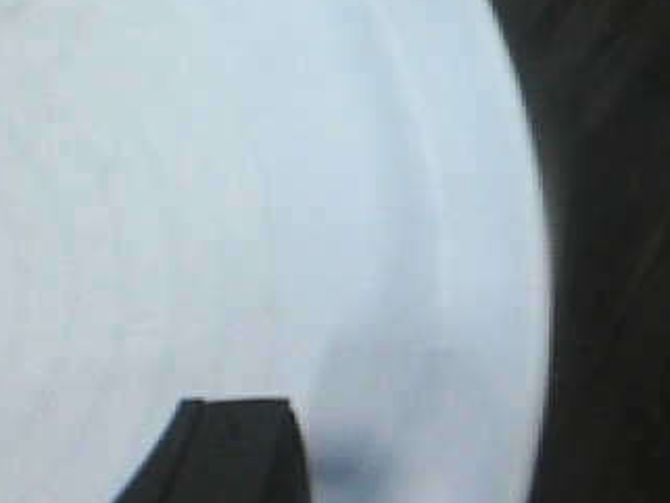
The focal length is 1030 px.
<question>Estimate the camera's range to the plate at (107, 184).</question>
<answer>0.131 m.</answer>
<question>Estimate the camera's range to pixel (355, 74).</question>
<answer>0.130 m.</answer>
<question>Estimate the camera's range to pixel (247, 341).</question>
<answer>0.135 m.</answer>
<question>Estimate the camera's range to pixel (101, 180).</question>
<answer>0.131 m.</answer>
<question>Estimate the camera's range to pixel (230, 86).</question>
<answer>0.131 m.</answer>
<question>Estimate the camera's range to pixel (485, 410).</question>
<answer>0.128 m.</answer>
